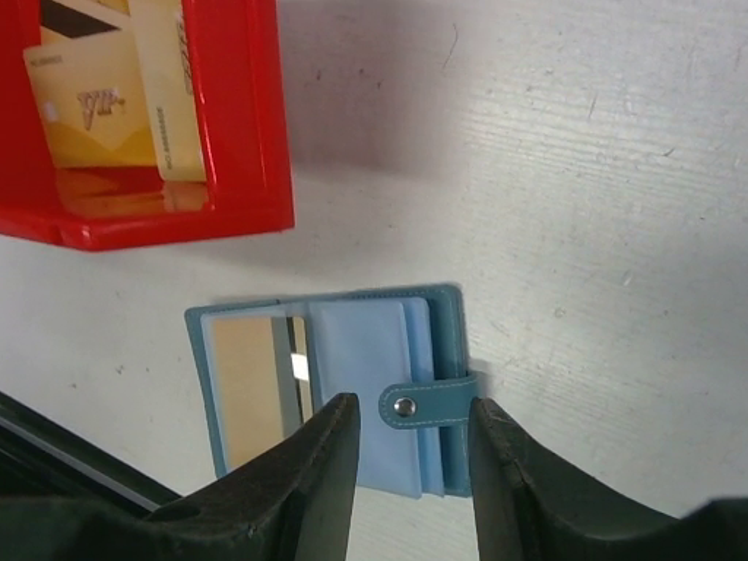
Measured horizontally, which is nearer the left border of the photo: the gold credit card at column 86, row 86 or the silver snap?
Answer: The gold credit card
Is it accurate to tell a viewer of this photo that the gold credit card at column 86, row 86 sits on the right side of the silver snap?
Answer: No
